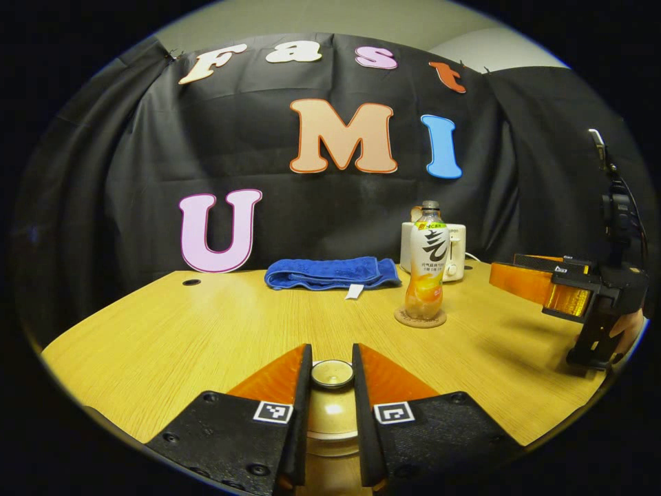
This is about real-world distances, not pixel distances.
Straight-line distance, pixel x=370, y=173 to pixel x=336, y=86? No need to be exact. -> 16 inches
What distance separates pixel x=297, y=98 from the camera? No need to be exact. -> 23 inches
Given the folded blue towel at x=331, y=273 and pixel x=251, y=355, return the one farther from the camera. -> the folded blue towel at x=331, y=273
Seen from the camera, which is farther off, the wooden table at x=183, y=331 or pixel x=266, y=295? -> pixel x=266, y=295
